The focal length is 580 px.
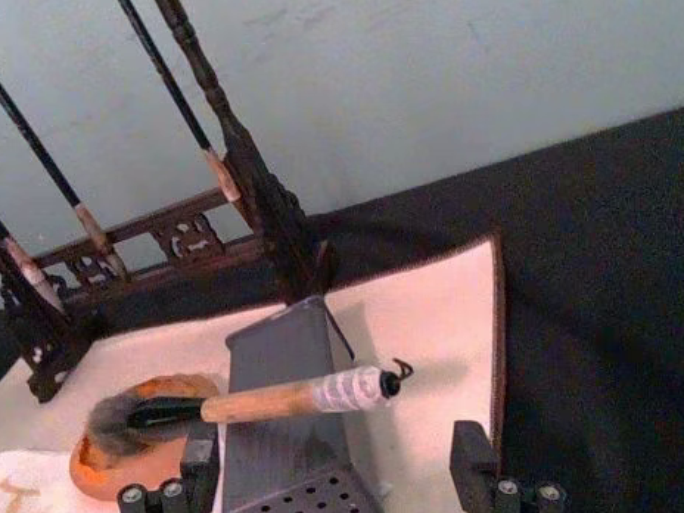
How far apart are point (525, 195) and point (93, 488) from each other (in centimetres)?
34.1

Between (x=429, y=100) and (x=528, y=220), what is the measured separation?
14.7 cm

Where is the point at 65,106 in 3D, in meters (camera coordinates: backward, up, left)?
(-0.568, 0.151, 0.279)

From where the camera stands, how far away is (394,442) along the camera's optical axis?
11.07 inches

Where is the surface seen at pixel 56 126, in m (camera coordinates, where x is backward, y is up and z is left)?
(-0.583, 0.135, 0.296)

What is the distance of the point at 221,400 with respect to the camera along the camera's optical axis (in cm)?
26.3

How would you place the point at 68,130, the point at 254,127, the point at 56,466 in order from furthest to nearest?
the point at 68,130, the point at 254,127, the point at 56,466

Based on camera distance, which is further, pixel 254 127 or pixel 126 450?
pixel 254 127

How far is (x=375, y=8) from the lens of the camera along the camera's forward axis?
451 millimetres

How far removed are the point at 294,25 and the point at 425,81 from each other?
0.383 ft

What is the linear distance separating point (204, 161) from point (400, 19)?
23.3 cm

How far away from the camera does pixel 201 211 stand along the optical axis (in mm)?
399

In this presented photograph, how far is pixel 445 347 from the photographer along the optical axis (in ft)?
1.048

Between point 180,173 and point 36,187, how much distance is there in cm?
19.1

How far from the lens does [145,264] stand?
0.661 m

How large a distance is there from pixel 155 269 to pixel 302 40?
0.222 m

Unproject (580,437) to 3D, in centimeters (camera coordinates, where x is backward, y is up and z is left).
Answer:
(-24.5, -7.5, -9.8)

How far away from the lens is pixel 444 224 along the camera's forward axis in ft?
1.419

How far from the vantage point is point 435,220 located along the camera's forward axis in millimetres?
445

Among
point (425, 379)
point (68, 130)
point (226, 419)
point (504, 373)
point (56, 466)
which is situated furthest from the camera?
point (68, 130)

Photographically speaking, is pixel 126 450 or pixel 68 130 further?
pixel 68 130

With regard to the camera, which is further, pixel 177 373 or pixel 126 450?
pixel 177 373

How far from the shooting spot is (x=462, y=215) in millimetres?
435
